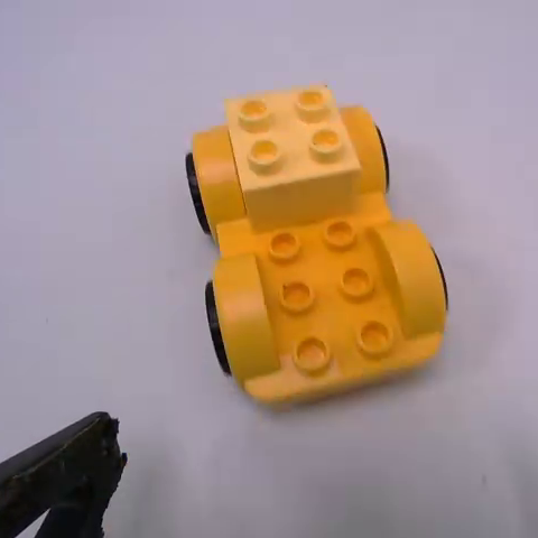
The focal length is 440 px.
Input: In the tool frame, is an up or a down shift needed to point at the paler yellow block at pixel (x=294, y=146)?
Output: Up
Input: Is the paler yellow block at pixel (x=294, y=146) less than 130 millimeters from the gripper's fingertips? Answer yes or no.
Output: Yes
